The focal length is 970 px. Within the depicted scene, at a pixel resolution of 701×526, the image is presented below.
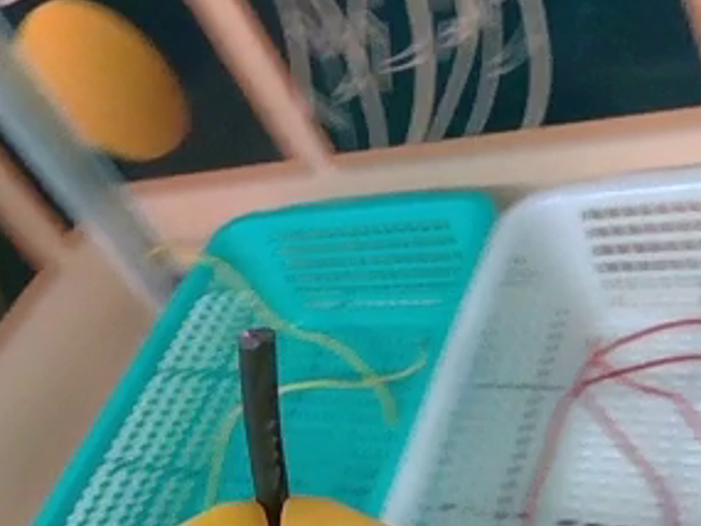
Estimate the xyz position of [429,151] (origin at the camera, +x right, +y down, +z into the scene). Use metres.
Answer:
(0.061, -0.089, 0.773)

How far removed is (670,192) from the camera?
0.623 m

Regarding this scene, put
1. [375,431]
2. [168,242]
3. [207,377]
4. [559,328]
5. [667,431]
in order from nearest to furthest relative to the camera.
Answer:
[667,431]
[559,328]
[375,431]
[207,377]
[168,242]

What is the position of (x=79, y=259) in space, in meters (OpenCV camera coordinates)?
(-0.272, -0.004, 0.958)

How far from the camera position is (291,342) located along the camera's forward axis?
831 millimetres

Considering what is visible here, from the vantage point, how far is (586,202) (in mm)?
654

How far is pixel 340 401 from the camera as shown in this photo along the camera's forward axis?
29.99 inches

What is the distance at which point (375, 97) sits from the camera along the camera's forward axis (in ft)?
2.464

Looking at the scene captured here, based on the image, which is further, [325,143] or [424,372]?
[325,143]

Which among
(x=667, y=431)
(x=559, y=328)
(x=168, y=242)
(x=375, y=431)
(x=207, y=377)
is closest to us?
(x=667, y=431)

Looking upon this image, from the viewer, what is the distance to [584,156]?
0.718 meters

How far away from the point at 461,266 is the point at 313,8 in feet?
0.721

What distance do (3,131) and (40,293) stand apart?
160mm

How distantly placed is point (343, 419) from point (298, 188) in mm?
222

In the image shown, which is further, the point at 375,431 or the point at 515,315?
the point at 375,431

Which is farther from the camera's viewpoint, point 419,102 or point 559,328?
point 419,102

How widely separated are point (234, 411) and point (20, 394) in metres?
0.237

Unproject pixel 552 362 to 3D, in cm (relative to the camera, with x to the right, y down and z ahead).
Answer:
(13.2, 6.5, 66.8)

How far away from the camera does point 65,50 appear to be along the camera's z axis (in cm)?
84.1

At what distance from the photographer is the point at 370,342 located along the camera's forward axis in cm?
79.2

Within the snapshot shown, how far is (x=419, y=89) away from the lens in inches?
28.66

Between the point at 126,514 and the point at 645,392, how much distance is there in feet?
1.212

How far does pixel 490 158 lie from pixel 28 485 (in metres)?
0.518
